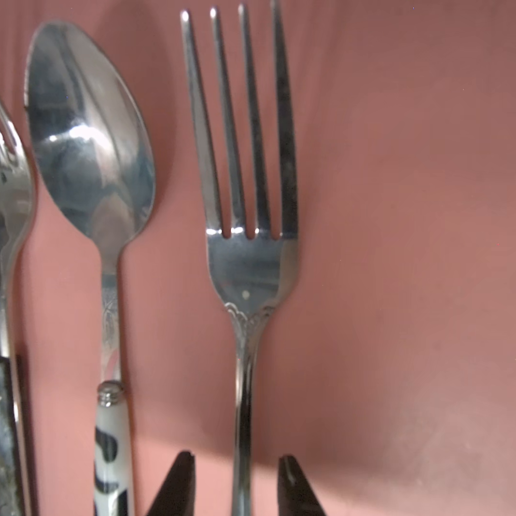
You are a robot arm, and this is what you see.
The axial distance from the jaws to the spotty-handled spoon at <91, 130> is 3.2 cm.
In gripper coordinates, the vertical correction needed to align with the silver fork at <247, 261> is 5.1 cm up.
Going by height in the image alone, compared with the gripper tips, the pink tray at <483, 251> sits higher.
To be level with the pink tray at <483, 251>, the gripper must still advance 1.4 cm.
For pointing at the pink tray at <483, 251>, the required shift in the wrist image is up.
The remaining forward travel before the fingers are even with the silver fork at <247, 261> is 2.4 cm.
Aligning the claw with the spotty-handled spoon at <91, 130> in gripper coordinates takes 3.9 cm left and 8.3 cm up.
